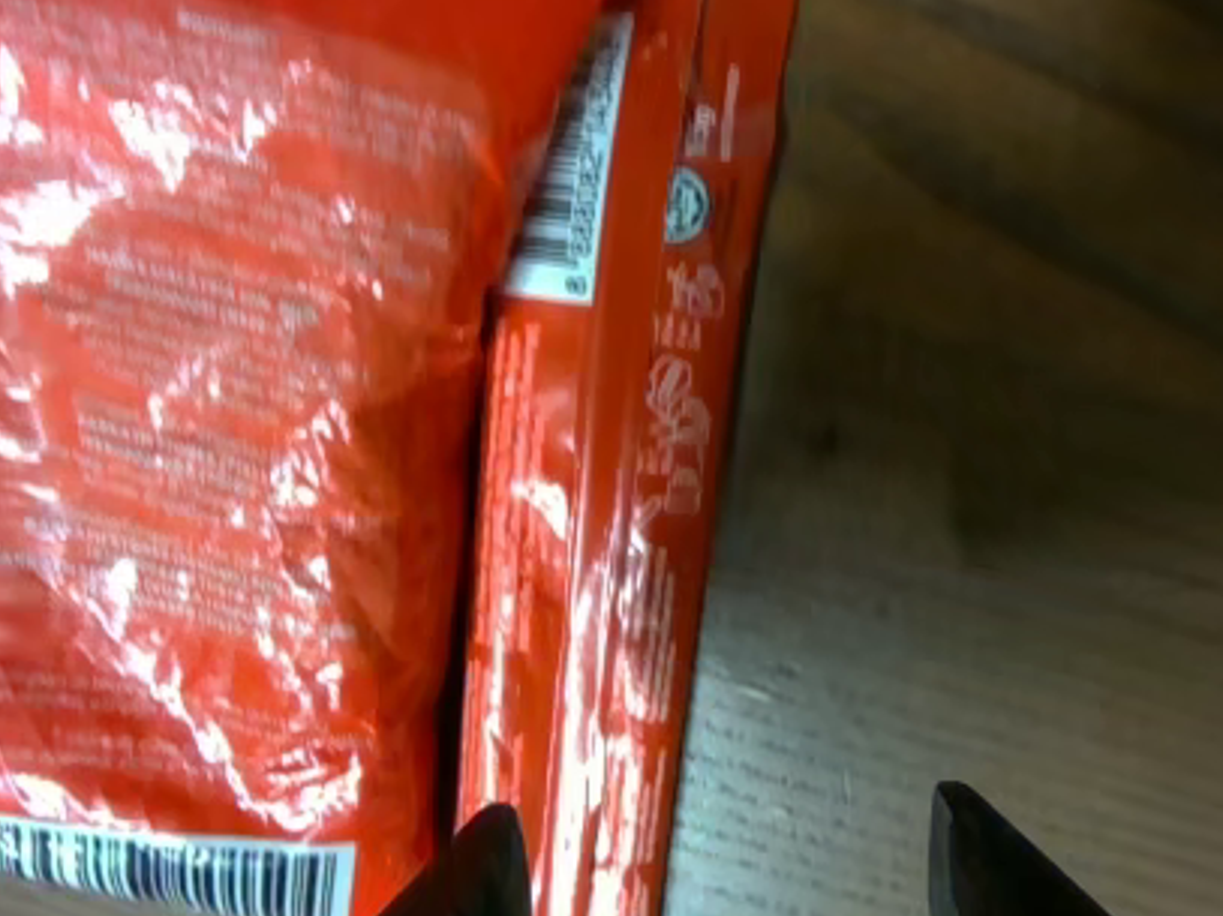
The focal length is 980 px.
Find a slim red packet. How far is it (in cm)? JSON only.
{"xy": [620, 530], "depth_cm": 11.0}
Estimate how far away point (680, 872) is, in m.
0.14
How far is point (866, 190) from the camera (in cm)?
11.6
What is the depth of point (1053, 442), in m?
0.12
